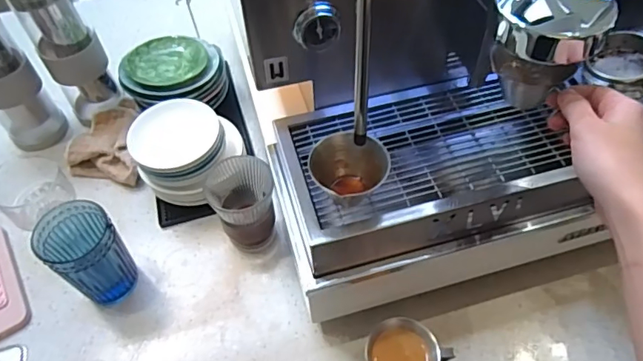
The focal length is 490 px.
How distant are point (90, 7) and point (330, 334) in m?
0.72

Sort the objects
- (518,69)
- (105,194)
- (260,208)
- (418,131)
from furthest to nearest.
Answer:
(105,194) → (260,208) → (418,131) → (518,69)

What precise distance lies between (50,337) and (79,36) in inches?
15.76

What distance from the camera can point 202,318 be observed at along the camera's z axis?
0.59m

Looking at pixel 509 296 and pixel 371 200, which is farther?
pixel 509 296

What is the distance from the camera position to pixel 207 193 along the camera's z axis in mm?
581

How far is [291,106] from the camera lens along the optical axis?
624mm

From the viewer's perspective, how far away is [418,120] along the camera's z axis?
1.810ft

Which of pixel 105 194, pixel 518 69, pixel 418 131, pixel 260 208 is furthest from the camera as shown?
pixel 105 194

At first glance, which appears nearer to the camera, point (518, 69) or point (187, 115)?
point (518, 69)

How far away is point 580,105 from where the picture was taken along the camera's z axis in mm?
390

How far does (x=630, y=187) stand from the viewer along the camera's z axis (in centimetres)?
33.6

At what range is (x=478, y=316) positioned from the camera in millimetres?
583

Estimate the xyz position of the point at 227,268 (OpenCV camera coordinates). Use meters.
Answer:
(-0.120, 0.112, 0.632)

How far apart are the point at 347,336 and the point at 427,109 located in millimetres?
277

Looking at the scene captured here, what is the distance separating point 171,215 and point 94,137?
171 mm

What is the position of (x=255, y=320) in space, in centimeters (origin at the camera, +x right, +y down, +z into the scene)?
(-7.8, 16.7, 59.0)

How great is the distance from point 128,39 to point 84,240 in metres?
0.49

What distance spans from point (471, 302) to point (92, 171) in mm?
556

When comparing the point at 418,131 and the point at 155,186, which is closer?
the point at 418,131

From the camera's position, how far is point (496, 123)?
1.788ft

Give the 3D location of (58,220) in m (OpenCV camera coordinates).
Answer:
(-0.293, 0.044, 0.551)

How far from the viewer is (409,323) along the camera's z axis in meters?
0.52
